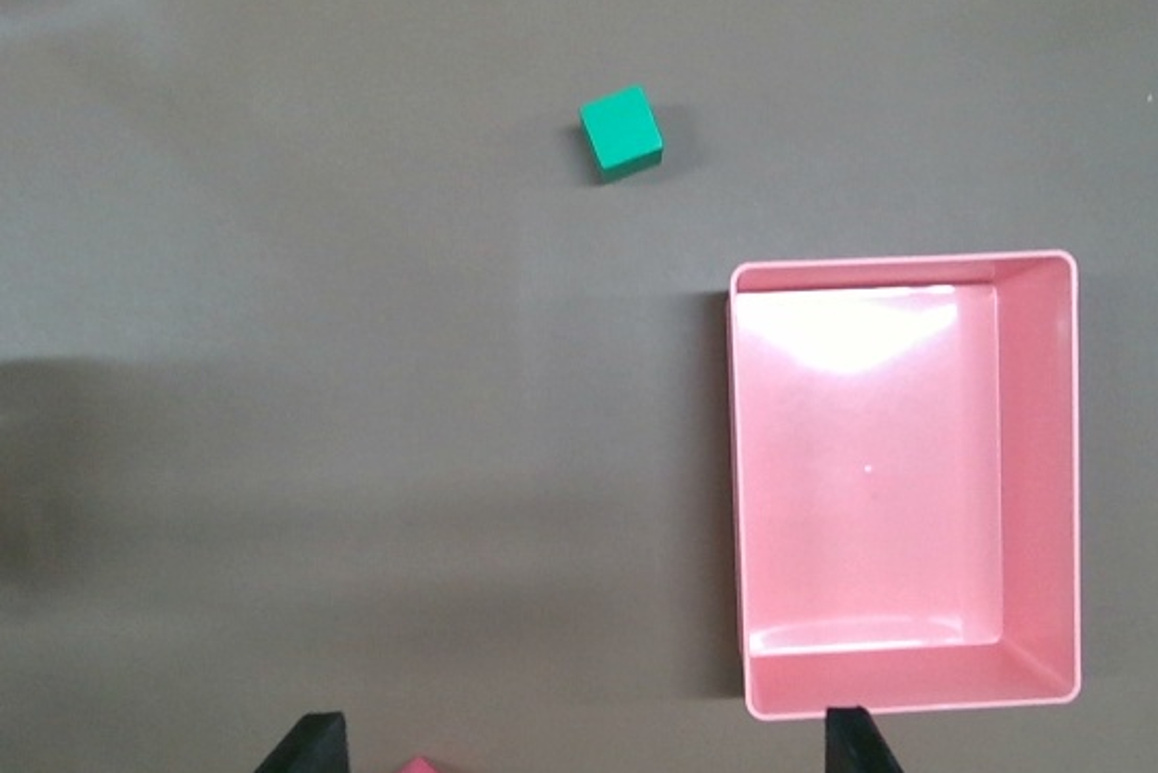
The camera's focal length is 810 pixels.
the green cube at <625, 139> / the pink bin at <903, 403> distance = 30.4 cm
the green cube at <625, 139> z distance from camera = 60.4 cm
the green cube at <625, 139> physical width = 5.0 cm
